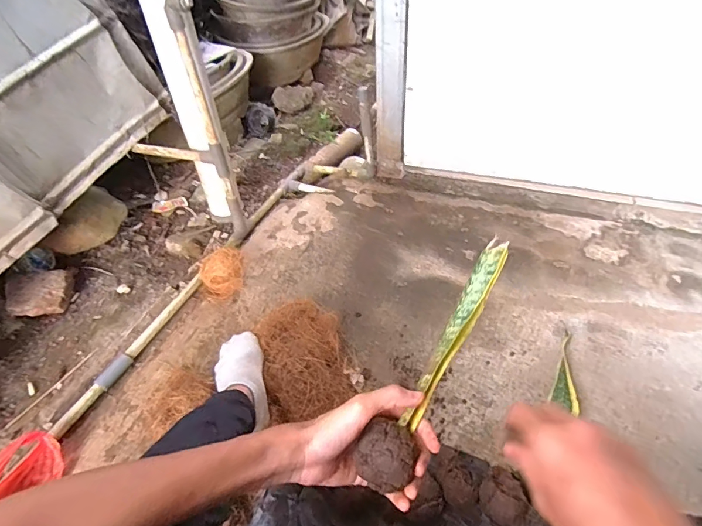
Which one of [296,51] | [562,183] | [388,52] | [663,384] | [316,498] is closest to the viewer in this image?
[316,498]

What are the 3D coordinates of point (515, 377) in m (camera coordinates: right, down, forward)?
(0.307, 0.214, 0.772)

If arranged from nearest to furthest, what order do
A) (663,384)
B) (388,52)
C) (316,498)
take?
(316,498) < (663,384) < (388,52)

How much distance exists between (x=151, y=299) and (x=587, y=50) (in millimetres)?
1216

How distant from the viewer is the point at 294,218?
117.2 cm

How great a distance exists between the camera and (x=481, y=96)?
3.628 feet

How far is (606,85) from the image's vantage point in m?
1.025

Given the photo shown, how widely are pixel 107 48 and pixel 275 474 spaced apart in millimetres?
1047

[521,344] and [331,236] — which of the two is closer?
[521,344]

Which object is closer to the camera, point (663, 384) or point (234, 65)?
point (663, 384)

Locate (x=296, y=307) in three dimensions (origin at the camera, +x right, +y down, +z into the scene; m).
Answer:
(-0.113, 0.092, 0.859)

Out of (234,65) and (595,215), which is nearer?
(595,215)

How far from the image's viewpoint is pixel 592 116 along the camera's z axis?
1067mm

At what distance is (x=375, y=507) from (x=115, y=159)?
97.5cm

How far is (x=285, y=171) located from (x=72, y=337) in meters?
0.789

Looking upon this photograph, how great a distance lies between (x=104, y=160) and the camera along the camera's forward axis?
3.298 ft

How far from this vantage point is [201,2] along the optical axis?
1.650 meters

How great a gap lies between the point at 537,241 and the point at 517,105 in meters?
0.372

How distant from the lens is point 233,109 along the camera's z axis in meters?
1.451

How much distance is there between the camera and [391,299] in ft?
3.042

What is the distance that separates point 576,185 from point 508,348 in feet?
1.905

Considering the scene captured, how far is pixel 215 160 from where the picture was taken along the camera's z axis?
96.4cm

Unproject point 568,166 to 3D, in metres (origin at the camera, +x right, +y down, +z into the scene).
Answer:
(0.595, -0.264, 1.133)
